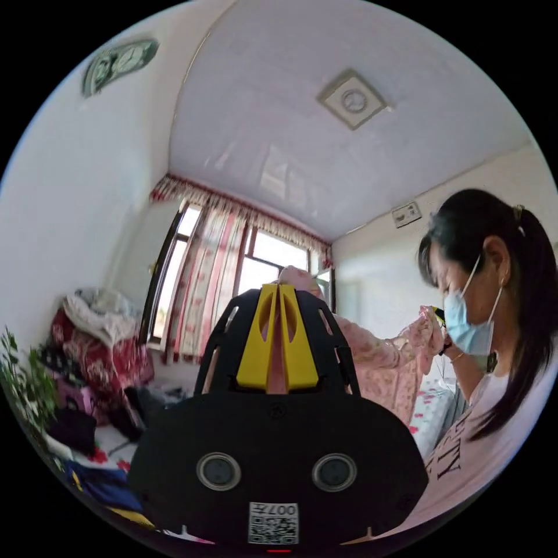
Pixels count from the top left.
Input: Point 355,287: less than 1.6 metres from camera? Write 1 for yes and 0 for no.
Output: 0
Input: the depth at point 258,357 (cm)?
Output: roughly 7.1 centimetres
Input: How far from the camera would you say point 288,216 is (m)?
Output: roughly 2.458 metres
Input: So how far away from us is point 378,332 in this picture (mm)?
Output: roughly 1920 millimetres
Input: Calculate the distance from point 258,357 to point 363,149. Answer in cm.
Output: roughly 216.0 centimetres
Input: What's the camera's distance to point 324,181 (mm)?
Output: roughly 1801 millimetres
